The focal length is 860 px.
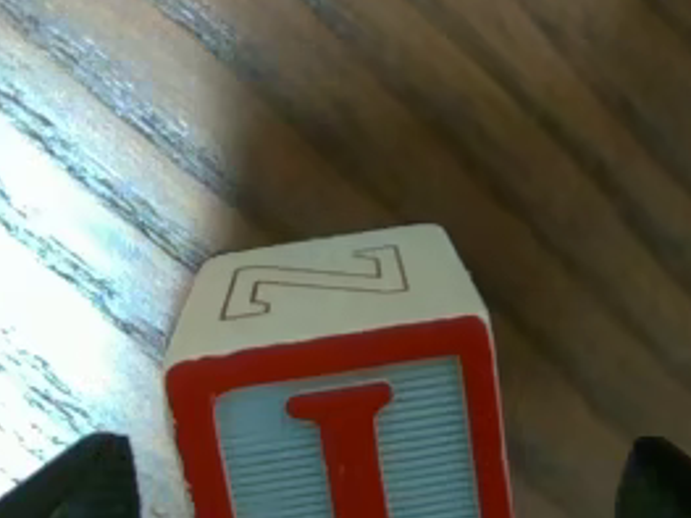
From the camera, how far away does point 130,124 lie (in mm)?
101

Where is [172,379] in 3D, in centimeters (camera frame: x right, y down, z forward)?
(-1.6, 1.1, 7.8)

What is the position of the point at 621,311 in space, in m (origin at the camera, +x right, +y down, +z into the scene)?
(0.036, 0.007, 0.111)

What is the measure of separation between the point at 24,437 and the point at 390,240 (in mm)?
54

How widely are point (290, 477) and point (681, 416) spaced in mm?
62

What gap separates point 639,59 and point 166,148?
58 mm

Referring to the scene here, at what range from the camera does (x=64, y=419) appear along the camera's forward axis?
112 millimetres

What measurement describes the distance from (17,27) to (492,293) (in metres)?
0.07

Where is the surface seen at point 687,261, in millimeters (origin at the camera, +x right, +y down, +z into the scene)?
(44, 0, 110)

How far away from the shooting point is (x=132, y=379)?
111 millimetres

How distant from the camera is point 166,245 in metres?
0.11

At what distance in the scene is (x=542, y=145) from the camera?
0.341ft

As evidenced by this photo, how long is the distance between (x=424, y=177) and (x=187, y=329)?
0.119 ft

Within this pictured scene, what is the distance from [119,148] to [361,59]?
0.03 meters

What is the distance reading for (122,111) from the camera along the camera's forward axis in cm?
10.0

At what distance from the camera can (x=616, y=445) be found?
11.7 cm

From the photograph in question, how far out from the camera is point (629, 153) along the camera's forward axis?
105mm

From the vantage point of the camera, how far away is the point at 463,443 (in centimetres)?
8.0

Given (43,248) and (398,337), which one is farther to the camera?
(43,248)

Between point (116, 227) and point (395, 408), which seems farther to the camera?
point (116, 227)

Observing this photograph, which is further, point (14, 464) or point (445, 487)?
point (14, 464)
